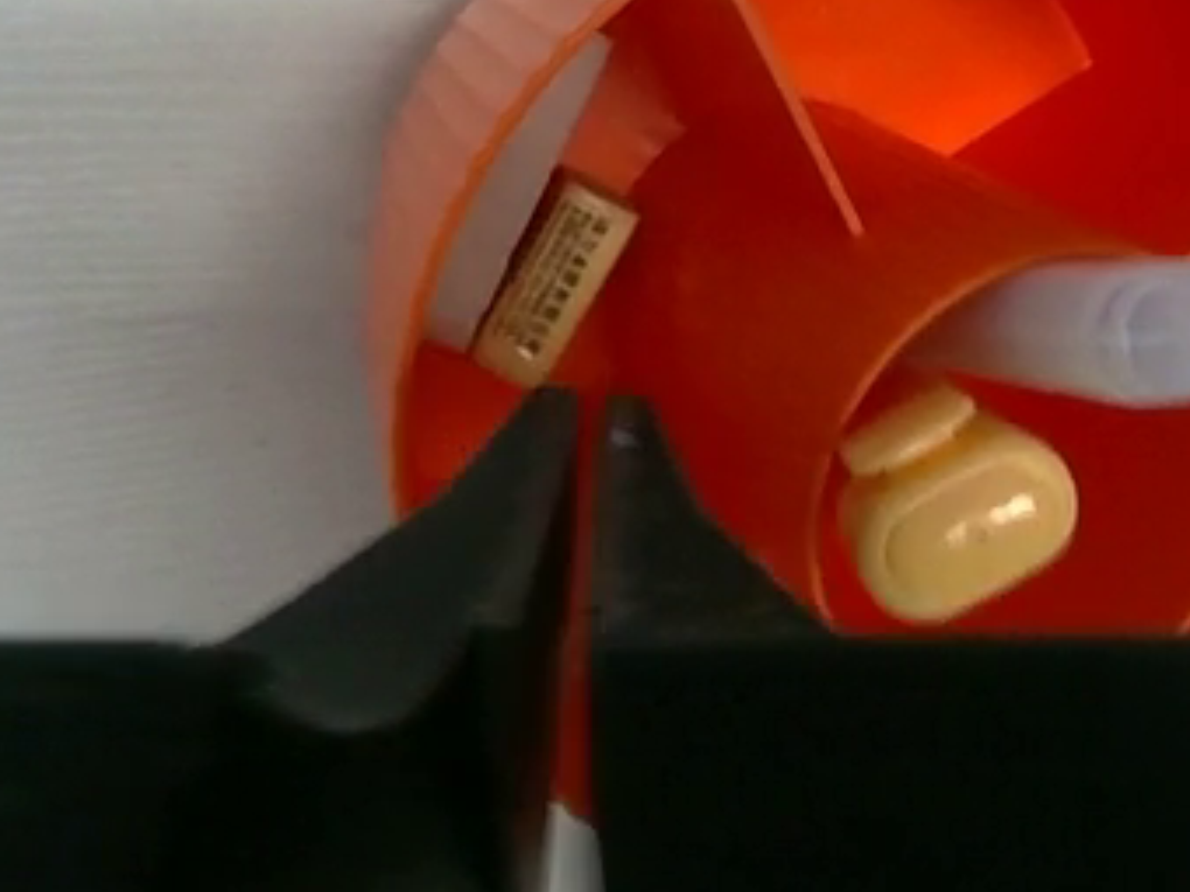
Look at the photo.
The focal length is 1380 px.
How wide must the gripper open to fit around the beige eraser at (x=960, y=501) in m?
0.023 meters, roughly.
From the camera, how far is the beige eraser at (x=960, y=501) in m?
The depth is 0.136 meters.
